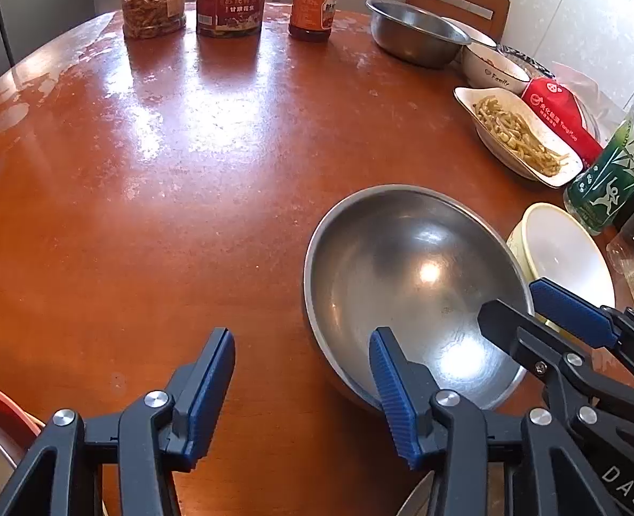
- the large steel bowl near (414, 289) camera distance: 162mm.
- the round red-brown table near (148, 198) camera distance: 206mm.
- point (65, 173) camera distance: 202mm.
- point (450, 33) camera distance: 402mm.
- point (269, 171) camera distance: 237mm.
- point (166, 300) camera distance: 173mm.
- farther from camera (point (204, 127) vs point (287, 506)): Point (204, 127).
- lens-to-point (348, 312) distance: 146mm.
